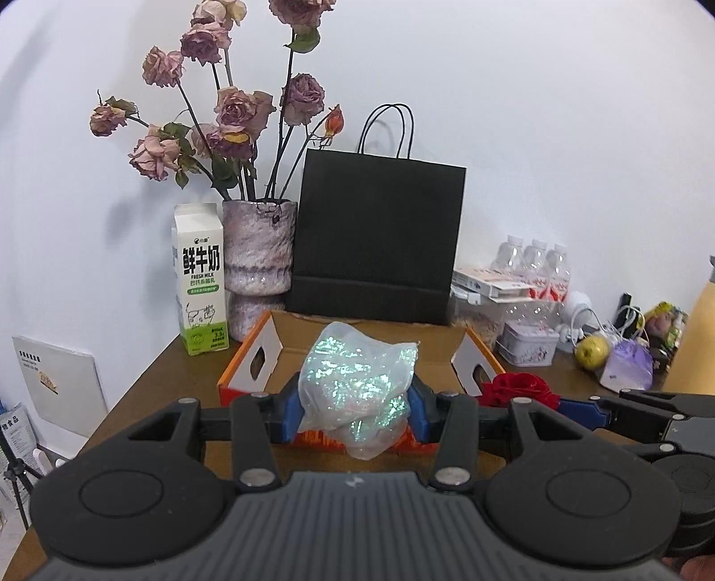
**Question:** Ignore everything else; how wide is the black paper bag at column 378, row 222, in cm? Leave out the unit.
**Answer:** 25.1

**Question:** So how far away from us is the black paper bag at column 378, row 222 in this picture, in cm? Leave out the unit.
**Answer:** 50.3

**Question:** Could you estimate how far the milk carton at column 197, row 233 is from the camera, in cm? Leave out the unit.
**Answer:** 44.2

